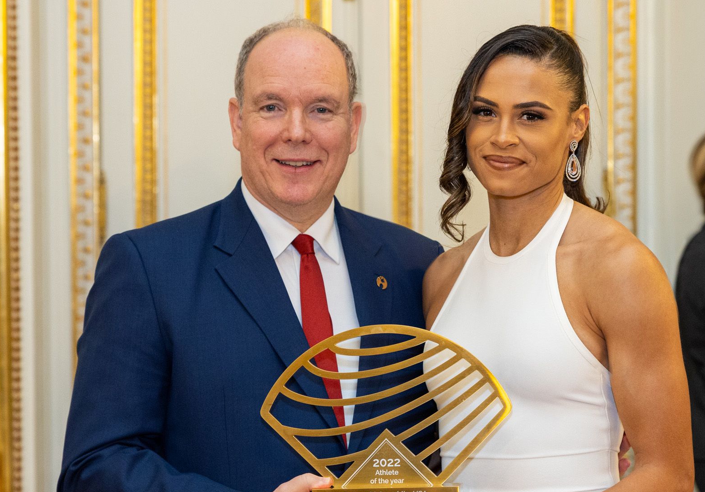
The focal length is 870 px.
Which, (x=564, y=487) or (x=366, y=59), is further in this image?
(x=366, y=59)

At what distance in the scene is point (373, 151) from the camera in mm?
3201

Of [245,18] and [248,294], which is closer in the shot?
[248,294]

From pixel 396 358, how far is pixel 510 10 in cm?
181

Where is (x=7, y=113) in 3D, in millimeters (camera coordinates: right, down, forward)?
(-1112, -428, 2846)

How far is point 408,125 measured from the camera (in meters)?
3.19

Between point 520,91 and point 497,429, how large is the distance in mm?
655

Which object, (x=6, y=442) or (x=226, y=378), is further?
(x=6, y=442)

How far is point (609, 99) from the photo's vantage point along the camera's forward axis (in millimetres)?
3176

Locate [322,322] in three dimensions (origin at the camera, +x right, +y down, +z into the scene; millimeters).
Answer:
(-63, 162, 1826)

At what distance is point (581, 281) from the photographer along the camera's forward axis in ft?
5.35

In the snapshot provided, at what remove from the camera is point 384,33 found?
10.5ft

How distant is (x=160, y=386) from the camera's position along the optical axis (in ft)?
5.84

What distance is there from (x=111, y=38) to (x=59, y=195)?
0.58 meters

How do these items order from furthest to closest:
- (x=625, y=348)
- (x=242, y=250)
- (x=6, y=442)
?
(x=6, y=442) > (x=242, y=250) > (x=625, y=348)

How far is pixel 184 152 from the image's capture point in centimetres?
308

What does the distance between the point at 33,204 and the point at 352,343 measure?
61.0 inches

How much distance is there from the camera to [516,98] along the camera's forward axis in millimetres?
1677

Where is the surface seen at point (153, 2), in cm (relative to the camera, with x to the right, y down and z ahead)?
(-69, -85, 306)

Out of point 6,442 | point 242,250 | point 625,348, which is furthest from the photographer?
point 6,442

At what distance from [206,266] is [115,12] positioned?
1.57 meters

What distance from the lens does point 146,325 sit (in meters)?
1.77

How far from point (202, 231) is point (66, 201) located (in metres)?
1.30
